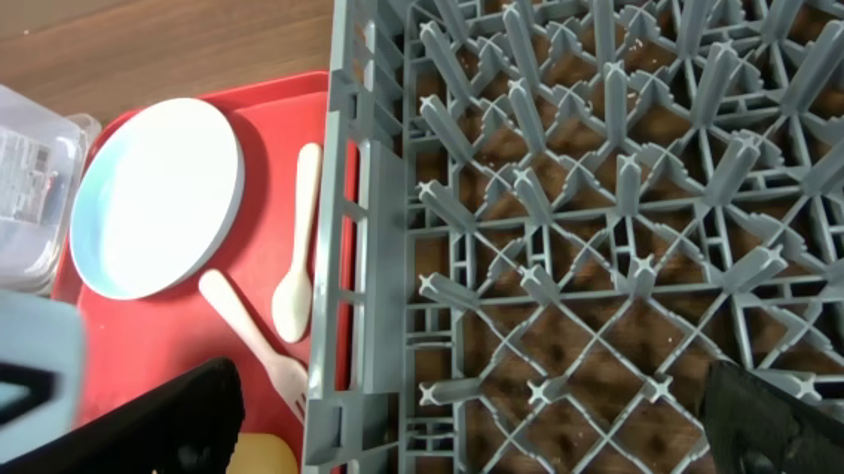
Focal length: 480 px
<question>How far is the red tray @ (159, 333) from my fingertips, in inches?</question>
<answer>Around 15.7 in.</answer>
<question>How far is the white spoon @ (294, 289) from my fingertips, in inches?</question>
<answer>Around 11.7 in.</answer>
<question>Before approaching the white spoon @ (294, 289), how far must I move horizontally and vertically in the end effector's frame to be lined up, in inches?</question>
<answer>Left by 5.2 in, then down by 5.3 in.</answer>
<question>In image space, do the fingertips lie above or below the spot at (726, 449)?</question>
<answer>Above.</answer>
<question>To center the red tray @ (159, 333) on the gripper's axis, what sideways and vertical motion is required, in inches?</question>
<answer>Left by 10.2 in, then down by 7.4 in.</answer>
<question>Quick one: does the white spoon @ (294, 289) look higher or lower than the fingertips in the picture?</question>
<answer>Higher.</answer>
